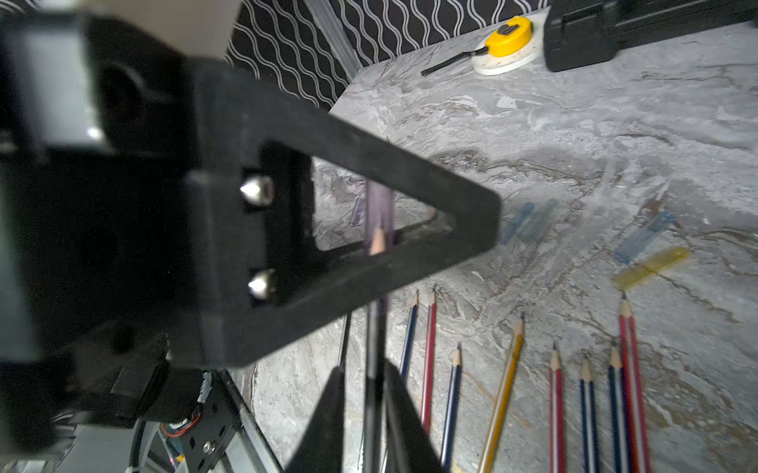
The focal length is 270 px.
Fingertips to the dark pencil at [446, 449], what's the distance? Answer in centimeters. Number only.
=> 3.9
